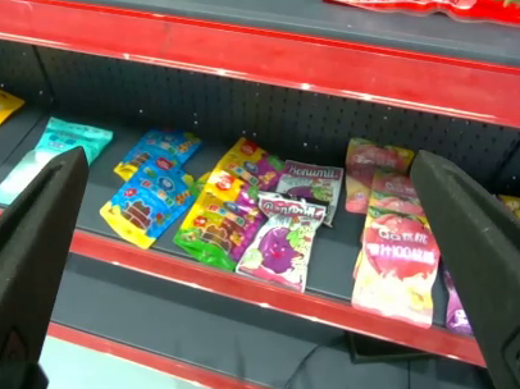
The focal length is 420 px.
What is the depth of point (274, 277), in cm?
62.9
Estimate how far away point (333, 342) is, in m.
0.960
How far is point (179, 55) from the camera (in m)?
0.350
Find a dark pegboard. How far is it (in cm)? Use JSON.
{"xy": [302, 123], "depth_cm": 76.7}
